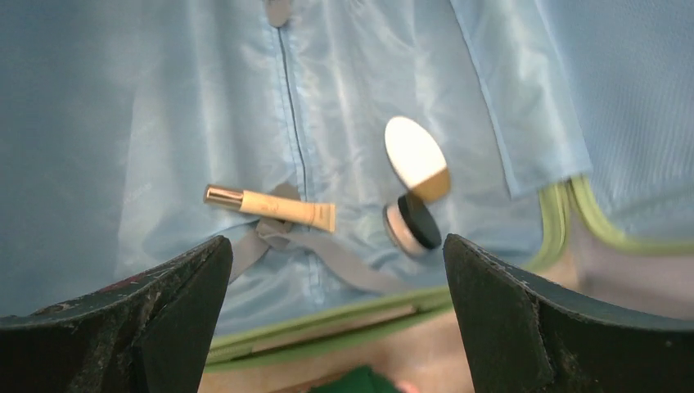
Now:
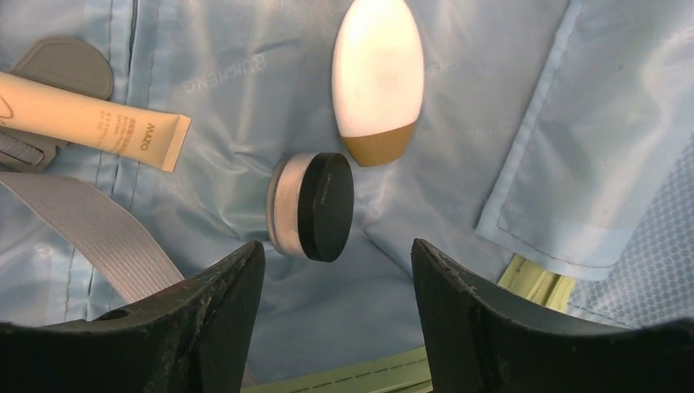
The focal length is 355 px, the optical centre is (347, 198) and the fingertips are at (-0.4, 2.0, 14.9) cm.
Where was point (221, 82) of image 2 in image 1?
[343, 180]
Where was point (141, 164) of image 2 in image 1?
[320, 230]
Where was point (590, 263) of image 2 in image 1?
[572, 161]
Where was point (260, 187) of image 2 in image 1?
[379, 222]
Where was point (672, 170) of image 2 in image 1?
[574, 101]
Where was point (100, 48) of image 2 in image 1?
[294, 185]
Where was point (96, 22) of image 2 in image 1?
[291, 175]
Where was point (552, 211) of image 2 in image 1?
[534, 155]
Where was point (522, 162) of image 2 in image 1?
[508, 149]
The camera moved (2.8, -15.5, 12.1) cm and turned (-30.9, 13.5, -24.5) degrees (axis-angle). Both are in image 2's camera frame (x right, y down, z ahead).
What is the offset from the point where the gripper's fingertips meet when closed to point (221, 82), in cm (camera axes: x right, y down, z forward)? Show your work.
Same point in image 1: (343, 180)
Lens distortion: small
Corrected for the turn = (343, 180) rotated by (30.9, -13.5, 24.5) degrees = (307, -59)
Parallax in y = -59 - 82 = -141 px
Pixels from centre = -59 - 198 = -257 px
Depth = (focal length * move down - pixels from centre * move ahead) / parallax = (355 * (-15.5) - (-257) * 12.1) / (-141) = (-5502.5 - (-3109.7)) / (-141) = -2392.8 / (-141) = 17.0 cm
Right of the camera = (x - centre x) * depth / focal length = (221 - 347) * 17.0 / 355 = -6.0 cm
Down from the camera = (y - centre y) * depth / focal length = (82 - 198) * 17.0 / 355 = -5.6 cm
Offset = (right, down, depth) - fingertips = (-6.0, -5.6, 17.0) - (-0.4, 2.0, 14.9) = (-5.6, -7.6, 2.1) cm
Is that point where the fingertips would close? no
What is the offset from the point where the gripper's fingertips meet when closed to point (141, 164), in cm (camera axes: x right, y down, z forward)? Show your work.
Same point in image 1: (320, 230)
Lens distortion: small
Corrected for the turn = (320, 230) rotated by (30.9, -13.5, 24.5) degrees = (258, -9)
Parallax in y = -9 - 164 = -173 px
Pixels from centre = -9 - 198 = -207 px
Depth = (focal length * move down - pixels from centre * move ahead) / parallax = (355 * (-15.5) - (-207) * 12.1) / (-173) = (-5502.5 - (-2504.7)) / (-173) = -2997.8 / (-173) = 17.3 cm
Right of the camera = (x - centre x) * depth / focal length = (141 - 347) * 17.3 / 355 = -10.0 cm
Down from the camera = (y - centre y) * depth / focal length = (164 - 198) * 17.3 / 355 = -1.7 cm
Offset = (right, down, depth) - fingertips = (-10.0, -1.7, 17.3) - (-0.4, 2.0, 14.9) = (-9.6, -3.7, 2.4) cm
Is that point where the fingertips would close? no
